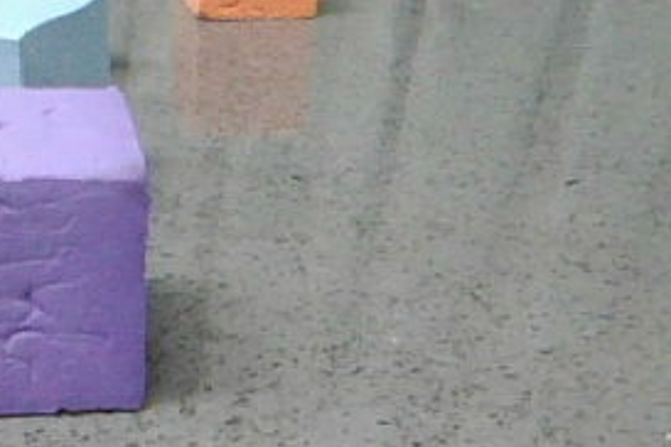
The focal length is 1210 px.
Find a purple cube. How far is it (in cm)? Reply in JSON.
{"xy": [8, 192], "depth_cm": 25.0}
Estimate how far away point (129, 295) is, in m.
0.266
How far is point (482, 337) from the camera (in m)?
0.318
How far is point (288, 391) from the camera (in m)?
0.291
